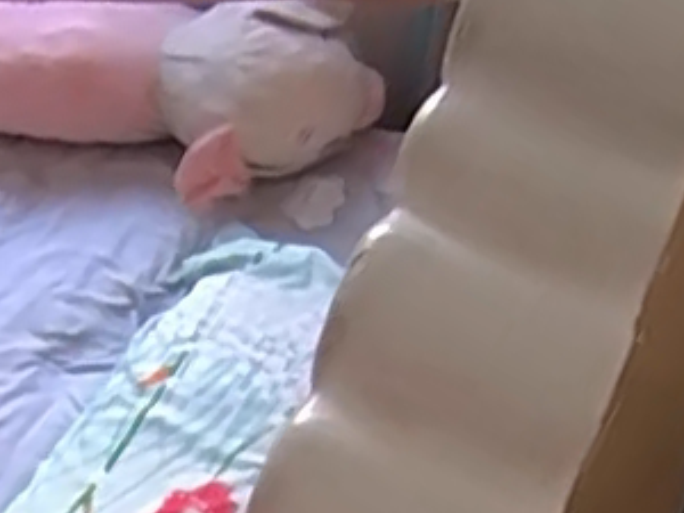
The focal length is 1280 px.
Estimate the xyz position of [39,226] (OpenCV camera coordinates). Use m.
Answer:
(-0.395, -0.039, 1.669)

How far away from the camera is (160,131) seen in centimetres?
170.5

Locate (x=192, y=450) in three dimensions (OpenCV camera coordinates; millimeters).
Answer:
(-148, 193, 1260)

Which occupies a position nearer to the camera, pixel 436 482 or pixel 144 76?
pixel 436 482

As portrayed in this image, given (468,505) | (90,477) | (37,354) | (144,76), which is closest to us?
(468,505)

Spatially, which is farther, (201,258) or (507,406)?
(201,258)

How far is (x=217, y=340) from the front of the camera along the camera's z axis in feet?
4.535

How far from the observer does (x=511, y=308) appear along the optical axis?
16.5 centimetres

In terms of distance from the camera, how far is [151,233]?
162.2 centimetres

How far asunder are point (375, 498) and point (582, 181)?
0.165 ft

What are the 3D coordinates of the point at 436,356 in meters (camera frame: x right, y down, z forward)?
(0.012, 0.013, 0.163)

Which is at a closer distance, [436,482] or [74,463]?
[436,482]

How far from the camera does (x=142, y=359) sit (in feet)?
4.601

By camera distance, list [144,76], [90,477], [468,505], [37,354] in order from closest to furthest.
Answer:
[468,505]
[90,477]
[37,354]
[144,76]

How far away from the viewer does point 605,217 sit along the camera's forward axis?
0.557 feet

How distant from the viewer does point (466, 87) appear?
0.176 metres

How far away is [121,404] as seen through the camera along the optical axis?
4.344 feet

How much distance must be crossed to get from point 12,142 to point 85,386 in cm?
46.2

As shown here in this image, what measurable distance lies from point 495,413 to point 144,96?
62.83 inches

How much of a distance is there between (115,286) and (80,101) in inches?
12.76

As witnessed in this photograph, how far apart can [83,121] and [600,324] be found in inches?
64.50

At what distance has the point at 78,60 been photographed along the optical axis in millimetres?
1737

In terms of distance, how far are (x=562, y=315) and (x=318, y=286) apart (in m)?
1.279
